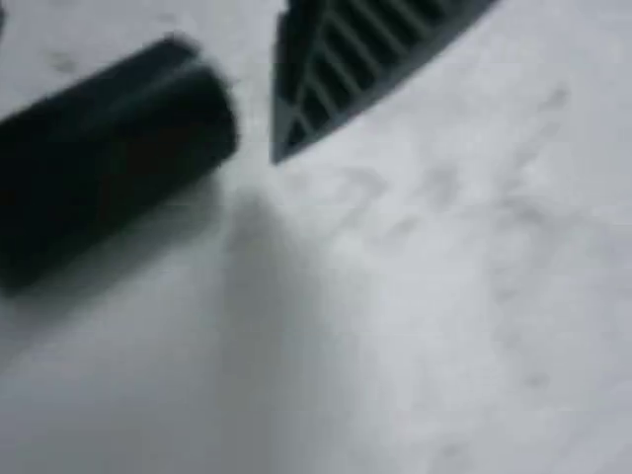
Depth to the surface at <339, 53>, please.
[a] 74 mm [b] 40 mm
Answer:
[a] 74 mm
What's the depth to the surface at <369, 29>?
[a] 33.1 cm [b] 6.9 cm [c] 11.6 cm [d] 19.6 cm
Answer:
[b] 6.9 cm
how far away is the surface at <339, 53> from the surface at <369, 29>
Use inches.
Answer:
0.3 in.
